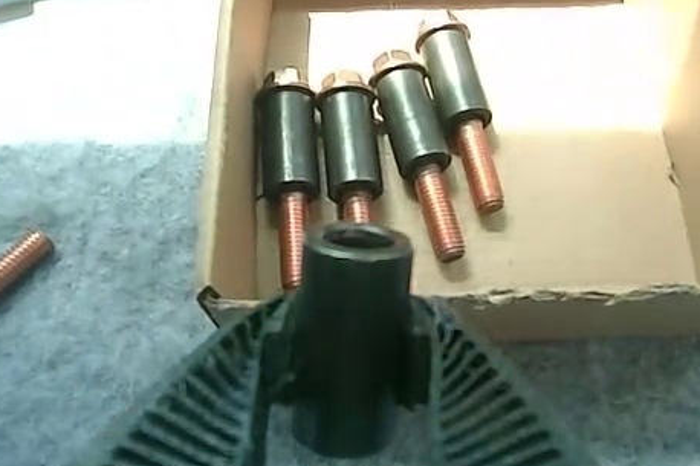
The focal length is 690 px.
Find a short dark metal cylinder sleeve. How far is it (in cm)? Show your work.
Location: (347, 324)
Endpoints: (290, 338), (408, 340)
Size in pixels = √((408 - 290)² + (340 - 338)²) = 118 px
Actual size ≈ 2.1 cm
Depth = focal length · actual size / size in pixels = 690 · 2.1 / 118 = 12.3 cm
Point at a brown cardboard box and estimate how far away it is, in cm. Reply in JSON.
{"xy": [653, 217], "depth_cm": 22.7}
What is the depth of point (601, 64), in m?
0.258
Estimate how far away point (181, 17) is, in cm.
26.5
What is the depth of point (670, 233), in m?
0.225
